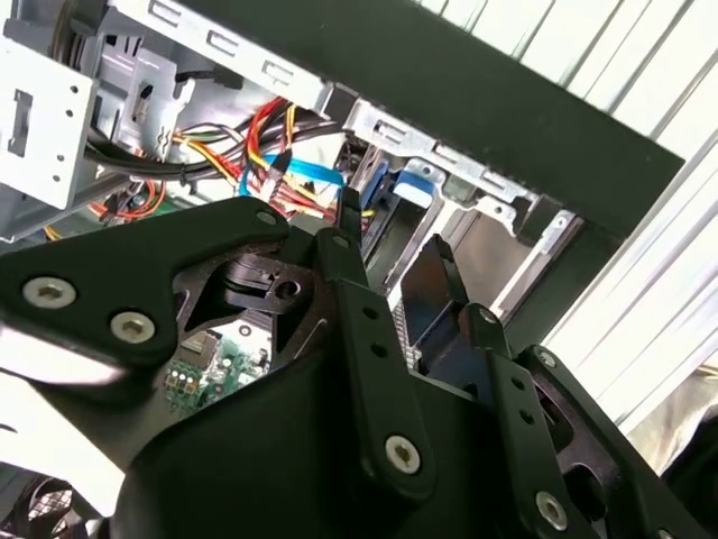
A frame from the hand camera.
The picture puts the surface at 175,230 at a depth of 9.1 cm.
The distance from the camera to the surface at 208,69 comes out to 31.5 cm.
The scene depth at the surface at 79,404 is 6.4 cm.
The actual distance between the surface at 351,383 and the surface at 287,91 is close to 12.8 cm.
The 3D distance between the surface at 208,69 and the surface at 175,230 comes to 27.0 cm.
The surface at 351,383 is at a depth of 7.4 cm.
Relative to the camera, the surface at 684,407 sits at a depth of 66.0 cm.
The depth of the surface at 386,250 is 20.8 cm.
